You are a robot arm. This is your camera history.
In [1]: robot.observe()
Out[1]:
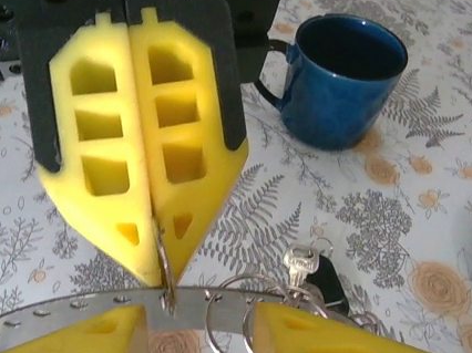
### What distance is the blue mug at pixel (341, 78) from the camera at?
0.314 m

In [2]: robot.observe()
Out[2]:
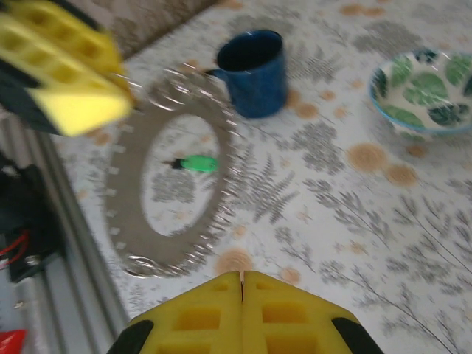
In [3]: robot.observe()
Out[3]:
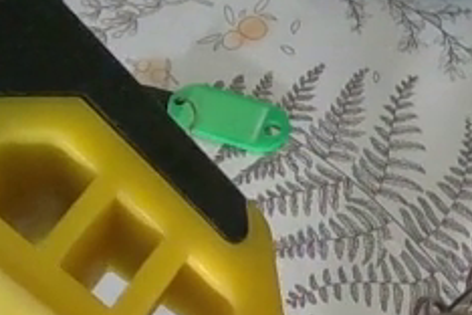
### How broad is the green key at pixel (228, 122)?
0.022 m

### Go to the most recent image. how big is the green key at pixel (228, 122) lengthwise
0.051 m

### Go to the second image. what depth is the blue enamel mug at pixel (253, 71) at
0.333 m

